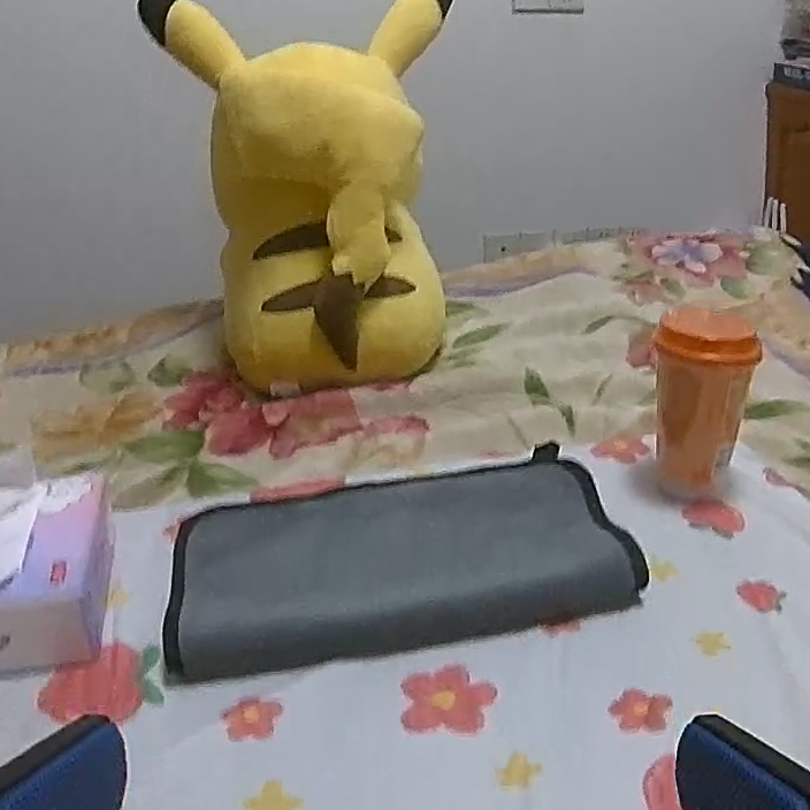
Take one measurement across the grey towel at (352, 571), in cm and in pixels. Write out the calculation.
Physical size ≈ 29.9 cm
Endpoints: (169, 605), (612, 523)
Apparent size = sqrt((612 - 169)^2 + (605 - 523)^2) = 451 px
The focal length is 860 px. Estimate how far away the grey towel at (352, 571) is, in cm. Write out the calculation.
Depth = focal length * physical size / apparent size = 860 * 29.9 / 451 = 57.0 cm
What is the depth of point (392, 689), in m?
0.481
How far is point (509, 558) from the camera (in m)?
0.554
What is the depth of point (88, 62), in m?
1.483
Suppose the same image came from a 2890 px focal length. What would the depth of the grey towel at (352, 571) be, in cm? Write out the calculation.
Depth = focal length * physical size / apparent size = 2890 * 29.9 / 451 = 191.6 cm
